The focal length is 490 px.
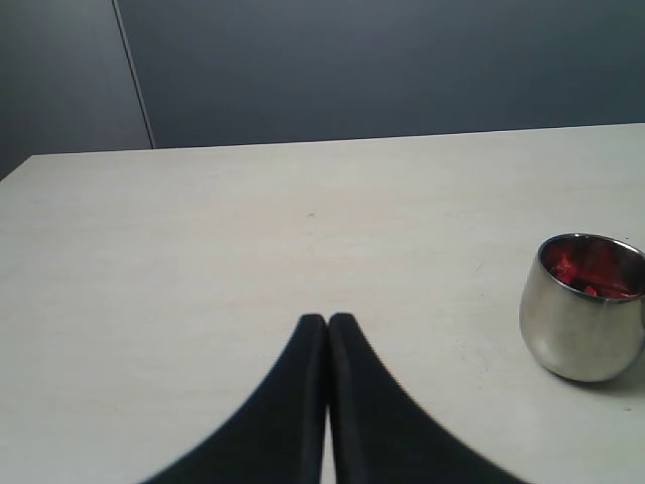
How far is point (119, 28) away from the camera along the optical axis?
853 millimetres

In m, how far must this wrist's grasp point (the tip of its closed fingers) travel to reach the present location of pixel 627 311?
0.254

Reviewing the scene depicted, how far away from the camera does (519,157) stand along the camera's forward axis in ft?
2.133

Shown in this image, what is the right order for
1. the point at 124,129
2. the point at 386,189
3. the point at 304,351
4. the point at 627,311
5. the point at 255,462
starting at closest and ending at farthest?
the point at 255,462, the point at 304,351, the point at 627,311, the point at 386,189, the point at 124,129

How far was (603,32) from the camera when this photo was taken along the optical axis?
0.857 metres

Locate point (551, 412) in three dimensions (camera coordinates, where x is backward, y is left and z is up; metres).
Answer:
(-0.320, -0.148, -0.124)

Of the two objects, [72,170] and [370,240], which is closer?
[370,240]

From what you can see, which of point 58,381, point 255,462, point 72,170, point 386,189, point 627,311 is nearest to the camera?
point 255,462

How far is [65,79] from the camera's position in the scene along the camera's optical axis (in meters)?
0.888

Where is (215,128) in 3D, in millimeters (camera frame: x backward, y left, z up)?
(-956, 203, 175)

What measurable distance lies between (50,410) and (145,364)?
2.62 inches

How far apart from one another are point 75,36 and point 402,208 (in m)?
0.664

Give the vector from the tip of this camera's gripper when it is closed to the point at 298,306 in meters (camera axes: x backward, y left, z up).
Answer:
(-0.305, 0.020, -0.042)

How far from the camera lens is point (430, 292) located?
43.0cm

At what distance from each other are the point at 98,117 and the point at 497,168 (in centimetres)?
71.5

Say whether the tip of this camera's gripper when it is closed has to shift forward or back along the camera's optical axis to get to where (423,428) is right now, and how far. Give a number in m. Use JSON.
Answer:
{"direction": "back", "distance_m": 0.048}

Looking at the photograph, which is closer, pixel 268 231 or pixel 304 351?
pixel 304 351

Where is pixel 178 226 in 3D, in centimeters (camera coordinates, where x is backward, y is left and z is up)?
(-54.8, 15.6, -0.7)

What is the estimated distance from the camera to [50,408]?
0.349m

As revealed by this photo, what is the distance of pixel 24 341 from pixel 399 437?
1.401 ft

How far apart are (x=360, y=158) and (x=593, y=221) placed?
0.288m

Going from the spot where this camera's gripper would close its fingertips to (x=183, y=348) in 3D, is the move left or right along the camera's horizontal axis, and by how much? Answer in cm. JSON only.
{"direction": "left", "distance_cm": 10.9}

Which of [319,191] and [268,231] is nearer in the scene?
[268,231]

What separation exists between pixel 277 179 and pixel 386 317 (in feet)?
0.925

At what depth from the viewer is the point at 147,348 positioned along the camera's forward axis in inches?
15.43

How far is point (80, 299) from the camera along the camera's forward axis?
0.449 metres

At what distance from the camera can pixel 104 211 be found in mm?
585
